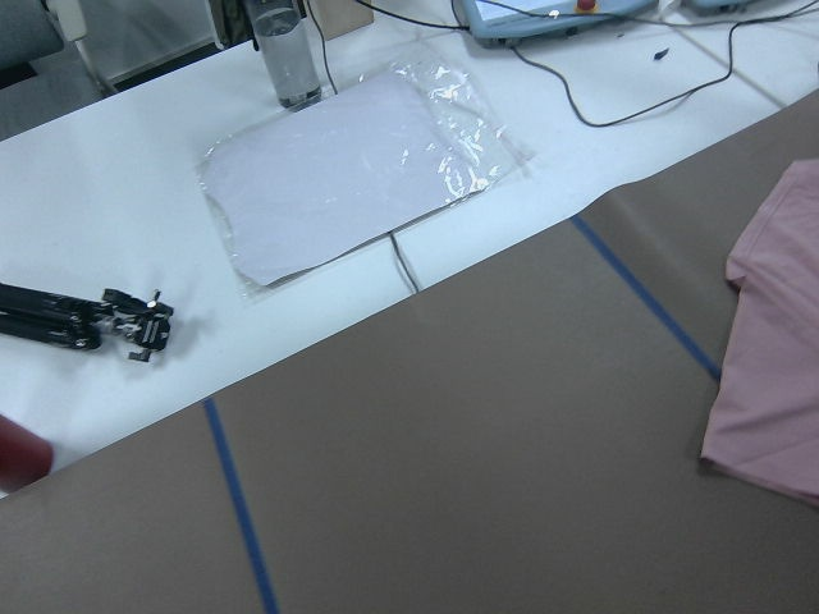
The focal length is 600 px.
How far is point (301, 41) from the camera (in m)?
0.865
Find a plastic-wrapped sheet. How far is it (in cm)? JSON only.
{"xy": [358, 165], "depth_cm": 83.9}
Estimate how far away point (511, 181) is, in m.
0.797
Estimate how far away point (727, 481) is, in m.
0.462
